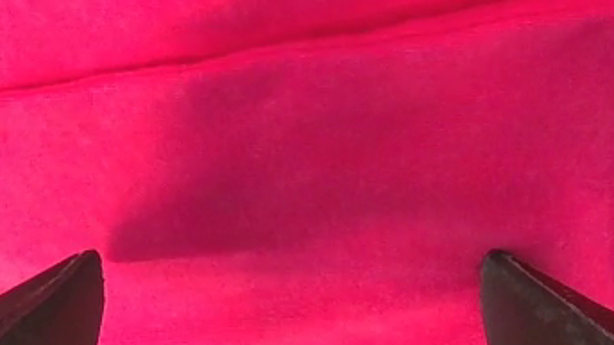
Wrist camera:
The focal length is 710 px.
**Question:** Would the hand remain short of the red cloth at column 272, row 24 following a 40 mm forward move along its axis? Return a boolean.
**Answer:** False

